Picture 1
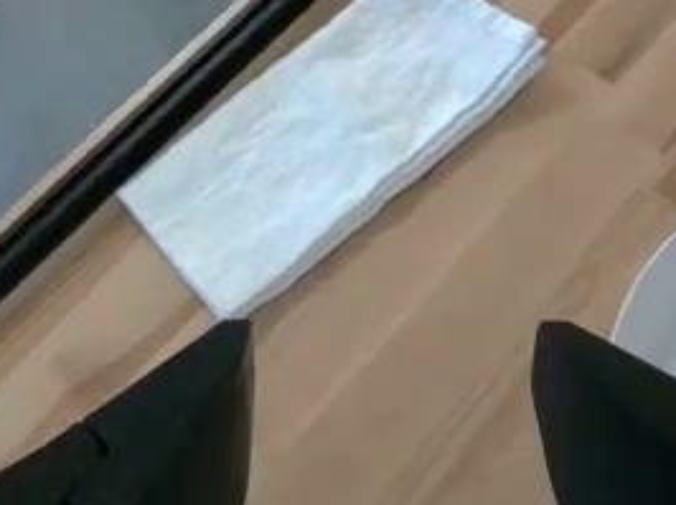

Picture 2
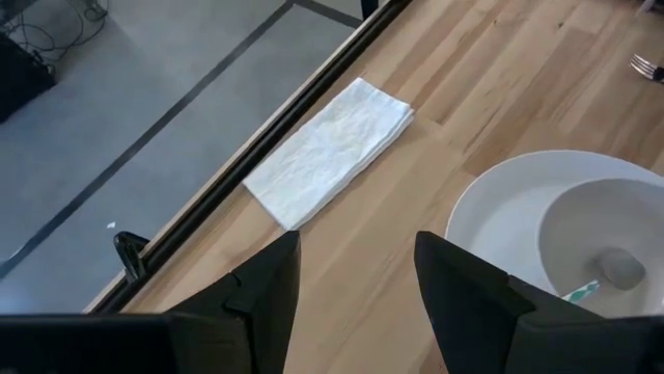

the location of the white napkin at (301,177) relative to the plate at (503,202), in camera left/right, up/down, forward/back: 9.7 inches left, 1.3 inches up and 2.5 inches forward
